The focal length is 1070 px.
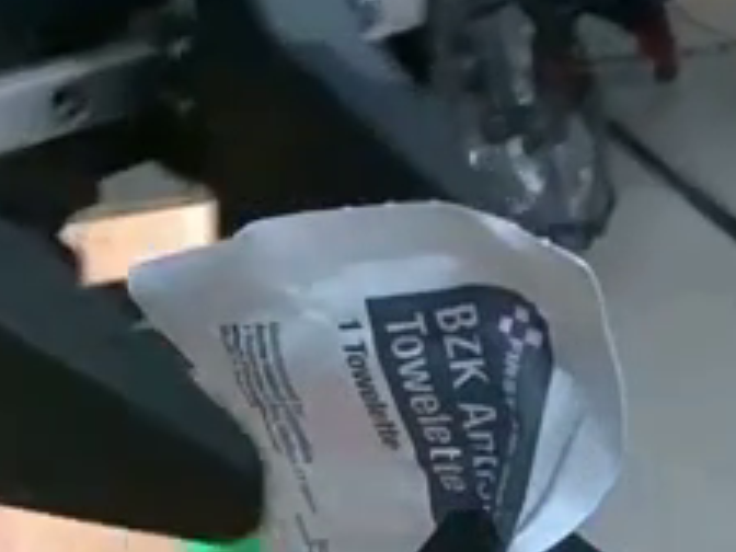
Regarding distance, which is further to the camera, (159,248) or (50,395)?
(159,248)

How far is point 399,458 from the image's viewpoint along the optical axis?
0.106 metres

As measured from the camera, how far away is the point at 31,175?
162mm

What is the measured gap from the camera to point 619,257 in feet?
7.708

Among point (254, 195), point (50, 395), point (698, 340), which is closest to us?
point (50, 395)

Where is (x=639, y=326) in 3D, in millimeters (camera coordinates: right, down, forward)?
(547, 104, 2121)

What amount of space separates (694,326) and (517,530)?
6.973 feet

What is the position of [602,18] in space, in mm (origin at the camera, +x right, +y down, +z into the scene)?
(736, -797, 3365)

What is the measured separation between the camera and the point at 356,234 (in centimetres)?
10.7

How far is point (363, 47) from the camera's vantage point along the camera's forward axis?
152mm

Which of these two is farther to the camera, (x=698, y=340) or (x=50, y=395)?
(x=698, y=340)

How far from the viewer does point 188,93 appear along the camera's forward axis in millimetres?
169

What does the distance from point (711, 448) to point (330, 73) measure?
1793 millimetres

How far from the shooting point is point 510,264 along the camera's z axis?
102 millimetres

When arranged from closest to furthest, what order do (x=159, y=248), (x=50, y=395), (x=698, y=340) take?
(x=50, y=395), (x=159, y=248), (x=698, y=340)

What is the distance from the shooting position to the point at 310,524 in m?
0.111

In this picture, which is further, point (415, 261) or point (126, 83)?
point (126, 83)

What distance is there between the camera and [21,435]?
0.346 ft

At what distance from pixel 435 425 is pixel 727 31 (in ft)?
11.962

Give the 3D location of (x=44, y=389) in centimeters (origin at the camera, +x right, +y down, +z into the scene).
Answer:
(-3.0, 1.1, 10.1)

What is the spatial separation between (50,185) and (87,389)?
0.075m
